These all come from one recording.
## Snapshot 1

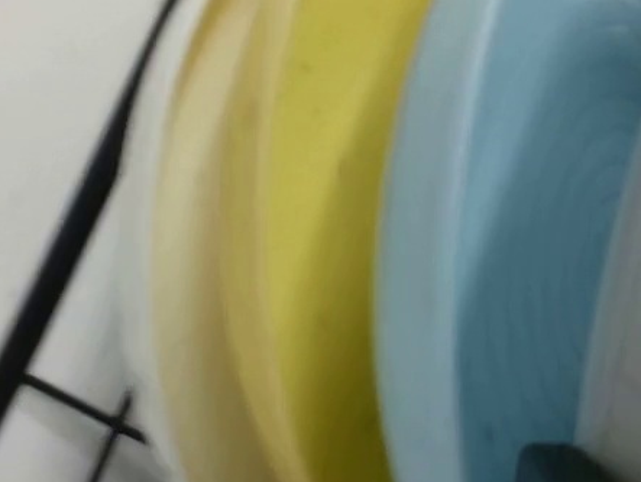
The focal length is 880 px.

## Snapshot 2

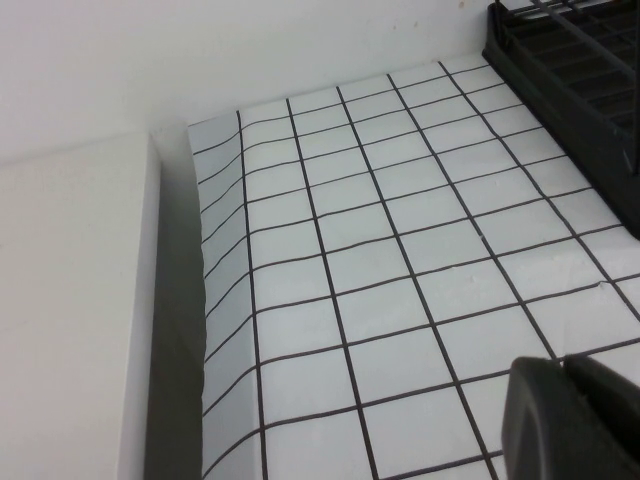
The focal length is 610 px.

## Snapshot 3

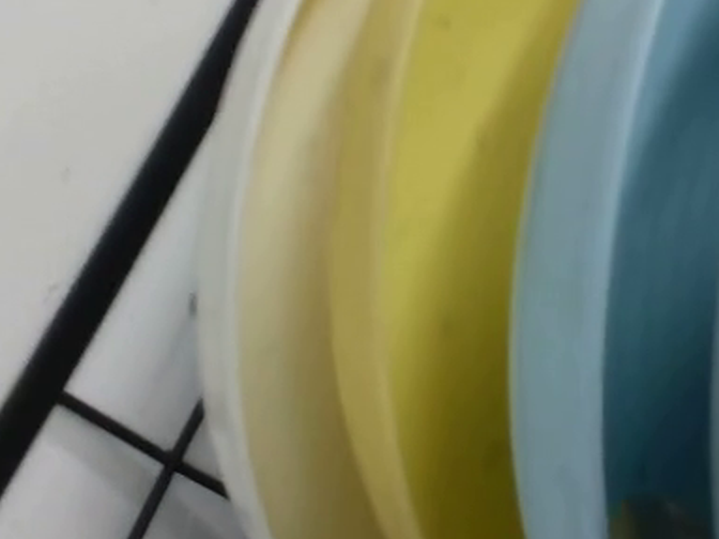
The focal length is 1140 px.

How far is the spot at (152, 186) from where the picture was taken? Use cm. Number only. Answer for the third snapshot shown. 30.6
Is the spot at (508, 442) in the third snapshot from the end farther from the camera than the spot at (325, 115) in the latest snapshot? nope
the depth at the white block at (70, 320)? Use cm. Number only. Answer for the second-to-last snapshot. 47.3
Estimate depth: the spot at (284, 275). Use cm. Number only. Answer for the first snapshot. 15.2
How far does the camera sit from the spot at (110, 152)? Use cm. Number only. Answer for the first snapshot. 29.5
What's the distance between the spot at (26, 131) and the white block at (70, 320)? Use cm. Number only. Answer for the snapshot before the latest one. 28.7
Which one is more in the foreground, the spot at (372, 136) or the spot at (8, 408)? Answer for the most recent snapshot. spot at (372, 136)
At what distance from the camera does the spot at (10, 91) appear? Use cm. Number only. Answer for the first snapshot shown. 26.8
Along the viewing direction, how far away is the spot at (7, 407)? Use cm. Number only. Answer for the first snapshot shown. 27.9
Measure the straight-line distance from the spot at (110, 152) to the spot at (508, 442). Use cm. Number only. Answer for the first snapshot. 20.0
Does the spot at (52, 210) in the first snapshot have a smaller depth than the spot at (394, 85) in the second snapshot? yep
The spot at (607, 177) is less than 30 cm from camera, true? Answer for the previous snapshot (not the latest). nope
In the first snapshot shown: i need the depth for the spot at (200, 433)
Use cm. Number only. 16.9
